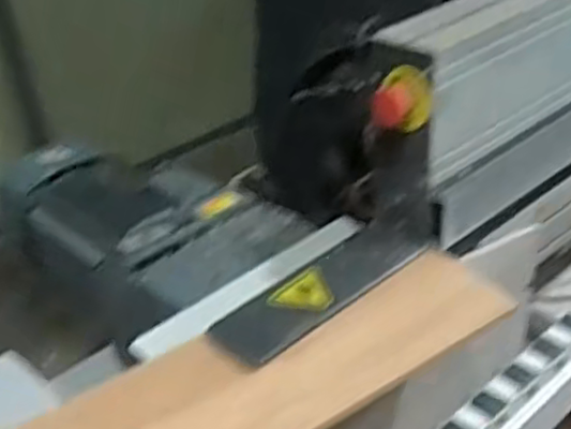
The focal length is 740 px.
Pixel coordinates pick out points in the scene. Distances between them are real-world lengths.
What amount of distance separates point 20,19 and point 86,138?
0.440 m

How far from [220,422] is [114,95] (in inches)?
85.74

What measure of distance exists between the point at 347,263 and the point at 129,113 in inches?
80.95

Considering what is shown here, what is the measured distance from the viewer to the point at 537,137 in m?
0.914

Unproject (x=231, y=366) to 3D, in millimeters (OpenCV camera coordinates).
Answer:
(-52, 148, 709)

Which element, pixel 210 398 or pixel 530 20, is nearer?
pixel 210 398

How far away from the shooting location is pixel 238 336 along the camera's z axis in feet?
2.421

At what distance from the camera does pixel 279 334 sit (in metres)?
0.736

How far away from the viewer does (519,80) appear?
0.828 m

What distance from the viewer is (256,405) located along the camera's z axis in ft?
2.200

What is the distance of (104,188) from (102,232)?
0.070 metres

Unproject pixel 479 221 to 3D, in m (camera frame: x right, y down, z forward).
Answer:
(0.229, 0.010, 0.870)

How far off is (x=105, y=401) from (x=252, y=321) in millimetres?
164

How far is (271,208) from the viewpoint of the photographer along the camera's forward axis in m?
1.007

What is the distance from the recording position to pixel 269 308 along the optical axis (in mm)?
757

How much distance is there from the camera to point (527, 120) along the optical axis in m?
0.880

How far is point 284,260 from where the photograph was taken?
89.4 cm

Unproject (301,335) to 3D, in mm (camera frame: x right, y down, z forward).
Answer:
(17, 122, 738)

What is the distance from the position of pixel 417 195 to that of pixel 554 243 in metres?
0.360
